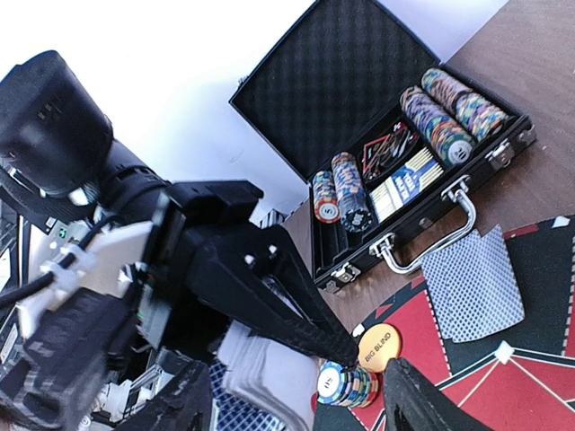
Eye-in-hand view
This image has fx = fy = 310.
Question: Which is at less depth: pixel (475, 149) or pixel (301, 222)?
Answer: Pixel (475, 149)

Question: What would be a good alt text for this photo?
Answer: A black robot gripper works over a red and black mat beside an open case of poker chips.

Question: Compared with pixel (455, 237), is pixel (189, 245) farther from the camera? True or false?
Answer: False

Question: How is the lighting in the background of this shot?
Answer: Very bright, with a washed-out white area

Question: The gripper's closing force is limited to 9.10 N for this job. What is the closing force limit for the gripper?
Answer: 9.10 N

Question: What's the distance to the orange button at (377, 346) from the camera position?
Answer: 0.260 m

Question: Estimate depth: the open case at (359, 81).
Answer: 0.434 m

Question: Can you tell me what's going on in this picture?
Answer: A black robotic arm and gripper are near a stack of chips and a round BIG BLIND marker on a red and black mat, with an open case holding more chips behind them.

